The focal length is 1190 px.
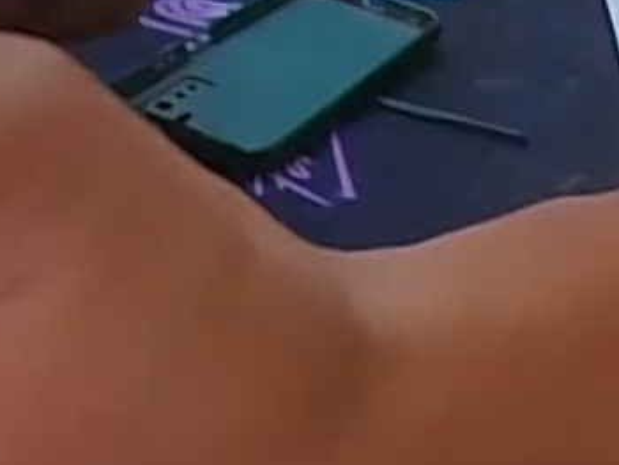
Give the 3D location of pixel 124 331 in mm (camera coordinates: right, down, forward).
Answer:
(-19, 10, 123)

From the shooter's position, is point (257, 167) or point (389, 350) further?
point (257, 167)

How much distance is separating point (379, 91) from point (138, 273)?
0.380 m

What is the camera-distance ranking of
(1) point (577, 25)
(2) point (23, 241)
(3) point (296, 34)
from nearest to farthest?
(2) point (23, 241) < (3) point (296, 34) < (1) point (577, 25)

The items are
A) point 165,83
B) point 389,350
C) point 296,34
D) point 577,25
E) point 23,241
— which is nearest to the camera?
point 23,241

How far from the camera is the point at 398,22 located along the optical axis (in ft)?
1.791

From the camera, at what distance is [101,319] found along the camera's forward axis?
12.2 cm

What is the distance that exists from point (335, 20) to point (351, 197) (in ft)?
0.494

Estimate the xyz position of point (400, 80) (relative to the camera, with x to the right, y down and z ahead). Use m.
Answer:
(0.039, -0.065, 0.508)

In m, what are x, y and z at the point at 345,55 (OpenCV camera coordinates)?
(0.016, -0.078, 0.520)

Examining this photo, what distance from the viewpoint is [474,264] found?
178 millimetres

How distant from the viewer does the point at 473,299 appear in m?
0.171

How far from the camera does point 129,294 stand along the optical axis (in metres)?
0.122

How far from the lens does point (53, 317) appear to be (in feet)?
0.400

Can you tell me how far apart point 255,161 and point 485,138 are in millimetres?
97

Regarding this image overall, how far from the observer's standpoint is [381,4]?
552mm

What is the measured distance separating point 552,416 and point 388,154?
0.279 meters

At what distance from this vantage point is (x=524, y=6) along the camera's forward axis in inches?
24.08

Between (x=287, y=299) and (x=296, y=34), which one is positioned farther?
(x=296, y=34)

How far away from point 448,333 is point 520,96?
0.353m

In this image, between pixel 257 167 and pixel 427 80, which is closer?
pixel 257 167

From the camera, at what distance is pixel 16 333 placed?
123 mm

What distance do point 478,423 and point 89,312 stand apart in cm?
6.7
